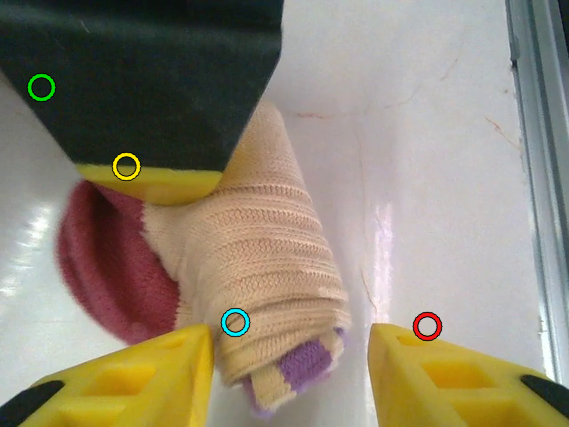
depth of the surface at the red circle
roughly 14.4 centimetres
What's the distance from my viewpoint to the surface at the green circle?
roughly 5.7 centimetres
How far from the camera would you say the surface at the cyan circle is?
roughly 8.8 centimetres
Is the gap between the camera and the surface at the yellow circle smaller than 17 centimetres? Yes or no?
yes
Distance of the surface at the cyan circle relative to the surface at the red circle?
roughly 9.3 centimetres
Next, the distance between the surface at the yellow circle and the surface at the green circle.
roughly 2.4 centimetres
